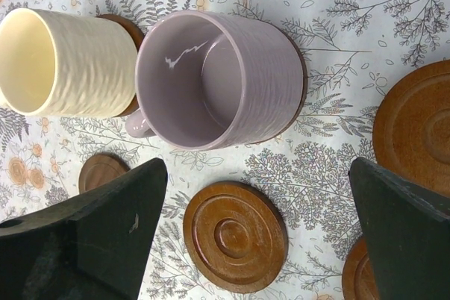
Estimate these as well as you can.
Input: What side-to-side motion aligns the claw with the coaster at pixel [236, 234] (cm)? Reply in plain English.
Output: Measured sideways from the fingers, the position of the coaster at pixel [236, 234] is 2.2 centimetres left.
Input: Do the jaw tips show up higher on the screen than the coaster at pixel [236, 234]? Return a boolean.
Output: True.
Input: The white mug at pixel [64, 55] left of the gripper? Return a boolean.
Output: true
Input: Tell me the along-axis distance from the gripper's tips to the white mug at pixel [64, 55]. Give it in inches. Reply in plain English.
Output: The forward offset of the white mug at pixel [64, 55] from the gripper's fingertips along the gripper's axis is 4.9 inches.
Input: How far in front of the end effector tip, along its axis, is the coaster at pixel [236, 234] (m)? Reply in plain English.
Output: The gripper's remaining advance to be level with the coaster at pixel [236, 234] is 0.037 metres.
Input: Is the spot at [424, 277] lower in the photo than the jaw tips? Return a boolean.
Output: True.
